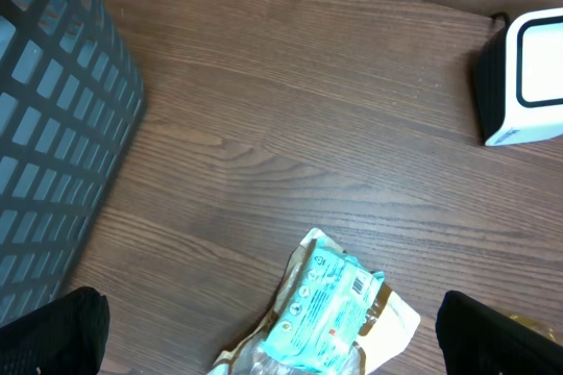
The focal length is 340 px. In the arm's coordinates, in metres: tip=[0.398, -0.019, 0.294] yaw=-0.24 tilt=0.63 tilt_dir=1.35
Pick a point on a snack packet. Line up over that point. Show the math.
Snack packet: pixel (340, 323)
Spot straight below the gripper: (268, 263)
Offset right in the image ≈ 0.070 m
Offset up in the image ≈ -0.056 m
Image right, in the arm's axes = (cos(yaw), sin(yaw)) = (cos(-0.24), sin(-0.24)) = (0.971, -0.238)
Image up, in the arm's axes = (-sin(yaw), cos(yaw)) = (0.238, 0.971)
Move = offset right × image right + offset up × image up = 0.070 × (0.971, -0.238) + (-0.056) × (0.238, 0.971) = (0.055, -0.071) m
Target = tip + move = (0.398, -0.019) + (0.055, -0.071) = (0.453, -0.090) m
Distance to move = √(0.055² + (-0.071)²) = 0.090 m
Already lined up (within 0.02 m)? 0.090 ≥ 0.02, so no
